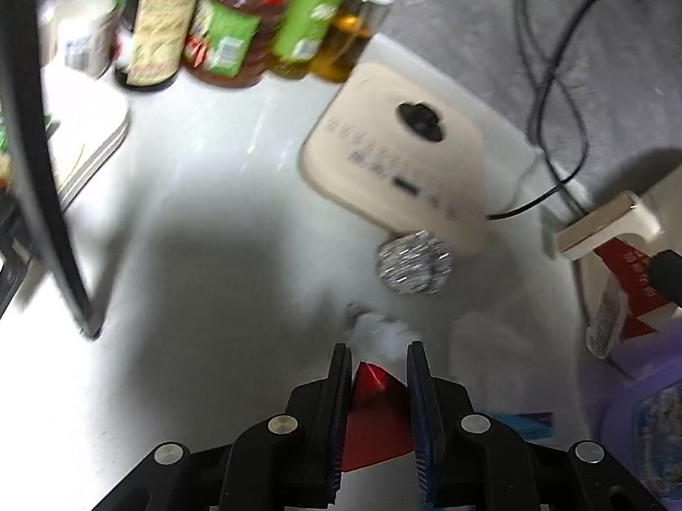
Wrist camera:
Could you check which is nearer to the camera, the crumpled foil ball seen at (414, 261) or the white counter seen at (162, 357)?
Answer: the white counter
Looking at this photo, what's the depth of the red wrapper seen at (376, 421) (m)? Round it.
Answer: 0.11 meters
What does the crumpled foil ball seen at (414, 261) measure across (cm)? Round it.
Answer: 5 centimeters
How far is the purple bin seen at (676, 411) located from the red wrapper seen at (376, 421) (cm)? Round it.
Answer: 30 centimeters
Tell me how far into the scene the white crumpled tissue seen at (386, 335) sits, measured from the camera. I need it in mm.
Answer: 248 millimeters
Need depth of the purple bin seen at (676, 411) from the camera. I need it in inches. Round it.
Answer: 9 inches
